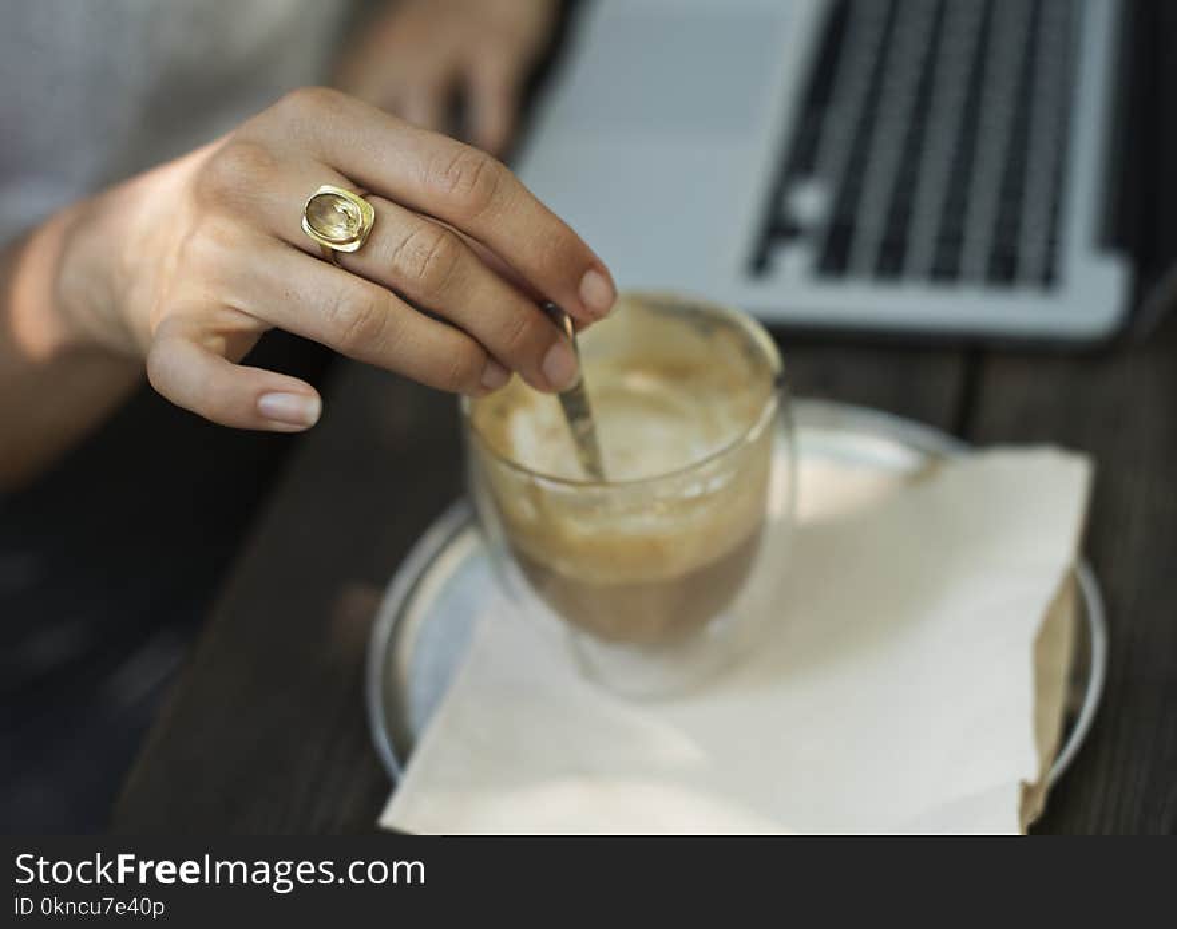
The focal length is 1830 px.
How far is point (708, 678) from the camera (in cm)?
52.6
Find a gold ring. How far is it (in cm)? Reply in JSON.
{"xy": [337, 220], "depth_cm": 42.6}
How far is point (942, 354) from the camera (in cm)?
62.1
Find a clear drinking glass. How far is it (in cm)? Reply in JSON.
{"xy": [656, 494], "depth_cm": 46.8}
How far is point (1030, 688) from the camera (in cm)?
48.6
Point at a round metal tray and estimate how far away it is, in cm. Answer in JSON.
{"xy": [463, 577], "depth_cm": 56.8}
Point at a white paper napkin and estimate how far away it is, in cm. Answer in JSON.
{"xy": [824, 690], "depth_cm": 51.6}
